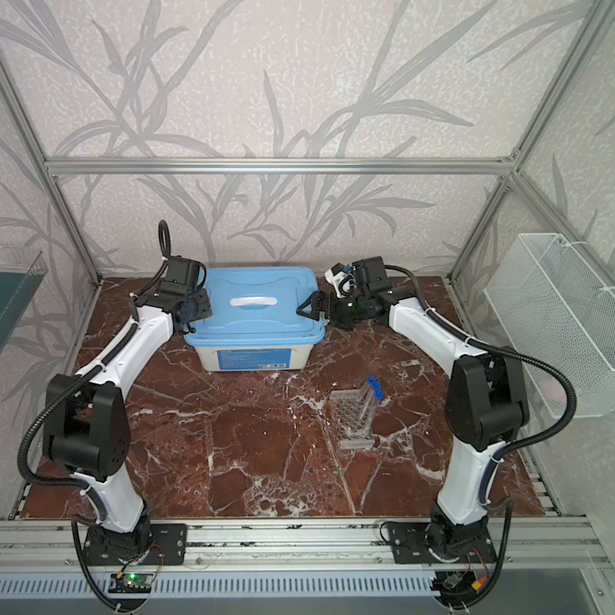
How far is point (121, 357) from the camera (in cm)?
53.0
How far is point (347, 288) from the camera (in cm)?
86.8
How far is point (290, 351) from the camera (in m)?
0.929
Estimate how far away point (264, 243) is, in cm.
118.9
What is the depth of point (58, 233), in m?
1.072
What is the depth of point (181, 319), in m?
0.666
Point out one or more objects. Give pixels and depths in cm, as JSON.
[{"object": "clear plastic test tube rack", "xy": [354, 413], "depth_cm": 91.1}, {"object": "test tube blue cap", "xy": [375, 386], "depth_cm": 80.4}]
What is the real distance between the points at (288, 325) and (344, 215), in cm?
43.3
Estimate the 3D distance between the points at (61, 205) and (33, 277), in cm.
36.9
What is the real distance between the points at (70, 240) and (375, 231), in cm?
92.2
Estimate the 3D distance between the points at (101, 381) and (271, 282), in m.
0.564
